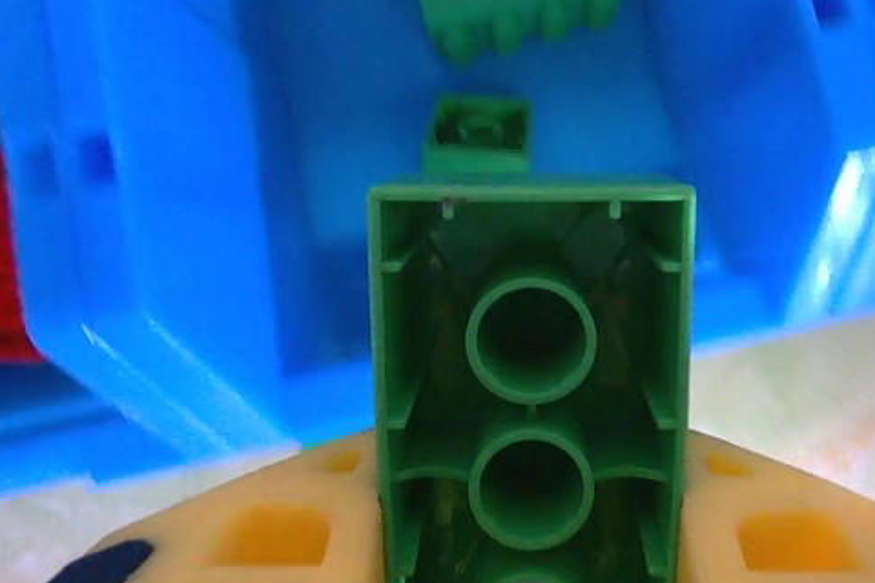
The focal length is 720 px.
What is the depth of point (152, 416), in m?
0.156
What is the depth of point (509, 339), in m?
0.083
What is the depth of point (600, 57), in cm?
24.6
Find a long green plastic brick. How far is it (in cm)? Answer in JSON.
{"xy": [531, 385], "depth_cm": 7.3}
